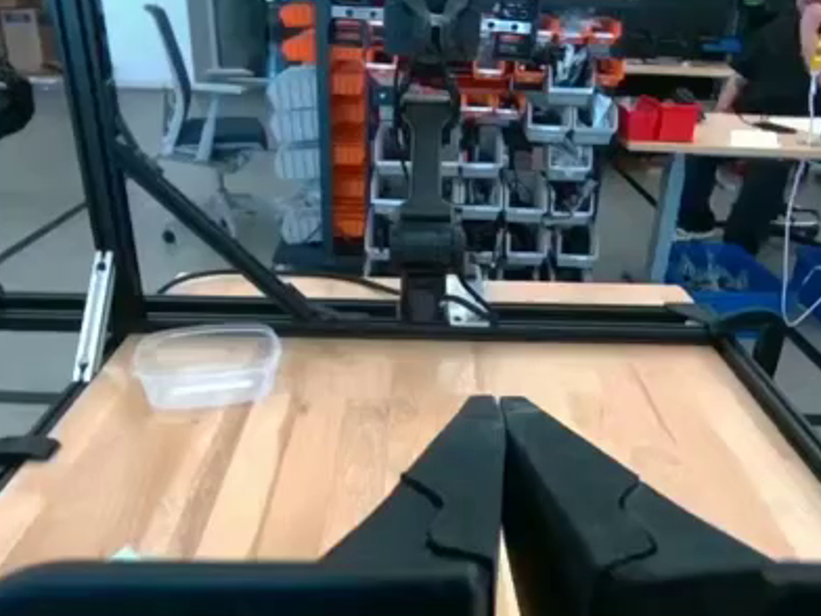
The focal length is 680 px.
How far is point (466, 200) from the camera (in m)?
2.306
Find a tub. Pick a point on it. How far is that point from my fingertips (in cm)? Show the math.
Where the fingertips would meet: pixel (493, 421), depth ≈ 10.9 cm
Tub: pixel (208, 365), depth ≈ 74.3 cm
Forward = object depth - fingertip depth = 74.3 - 10.9 = 63.4 cm
Right of the fingertips ≈ -25.3 cm
Down from the fingertips ≈ 4.7 cm
Straight-line distance = sqrt(forward^2 + right^2 + down^2) = sqrt(63.4^2 + (-25.3)^2 + 4.7^2) = 68.4 cm
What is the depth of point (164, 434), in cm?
64.1
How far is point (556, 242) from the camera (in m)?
2.369
